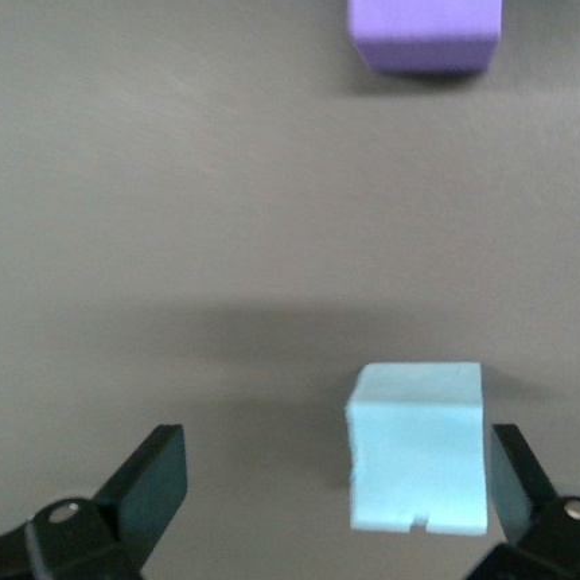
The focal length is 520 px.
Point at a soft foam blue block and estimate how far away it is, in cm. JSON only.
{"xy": [413, 412], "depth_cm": 22.2}
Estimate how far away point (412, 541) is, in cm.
30.0
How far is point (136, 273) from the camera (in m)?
0.306
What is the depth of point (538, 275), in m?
0.273
